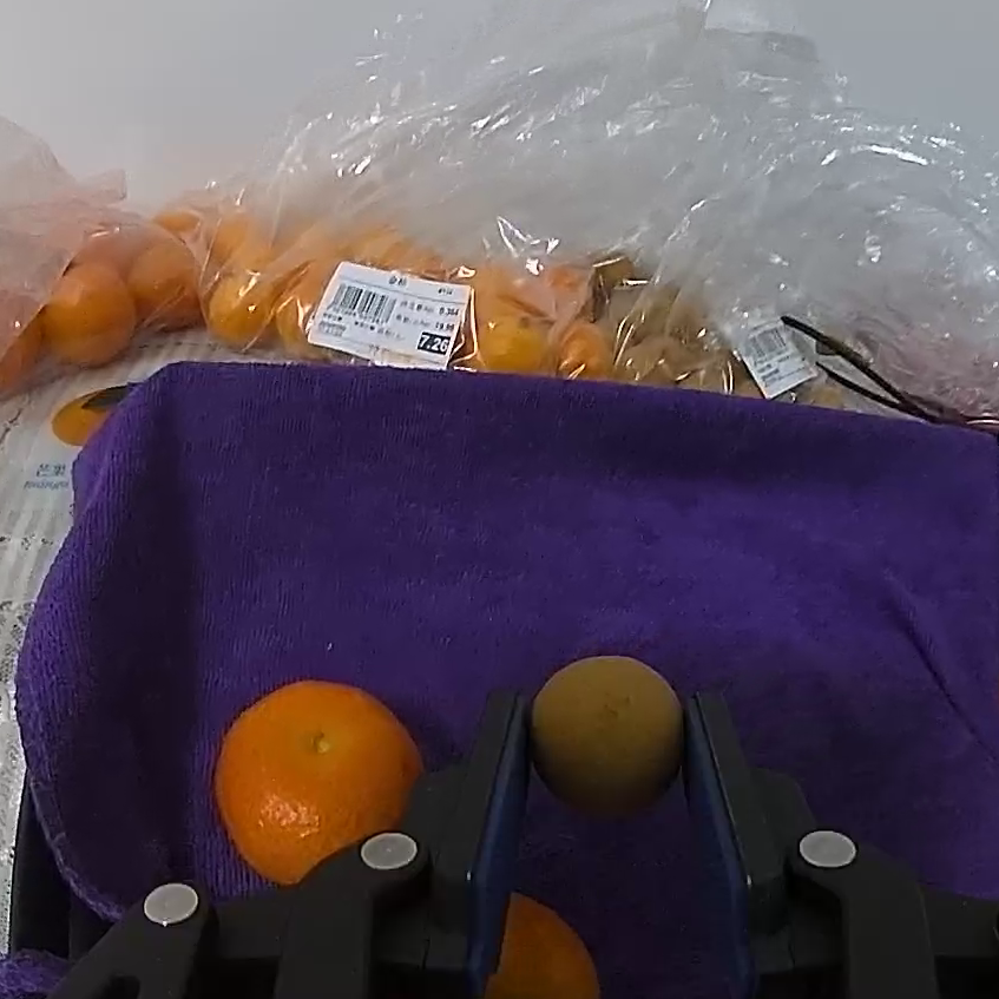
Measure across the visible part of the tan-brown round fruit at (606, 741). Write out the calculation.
True size ≈ 2.6 cm
Edge pixels: (606, 656), (606, 815)
Size in the image = 815 - 656 = 159 px
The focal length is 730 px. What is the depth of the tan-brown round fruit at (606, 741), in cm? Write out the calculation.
Depth = focal length * true size / size in the image = 730 * 2.6 / 159 = 11.9 cm
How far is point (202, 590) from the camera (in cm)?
16.0
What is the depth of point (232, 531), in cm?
17.2
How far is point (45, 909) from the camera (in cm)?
7.6
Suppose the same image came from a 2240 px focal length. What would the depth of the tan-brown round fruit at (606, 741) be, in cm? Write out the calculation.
Depth = focal length * true size / size in the image = 2240 * 2.6 / 159 = 36.6 cm
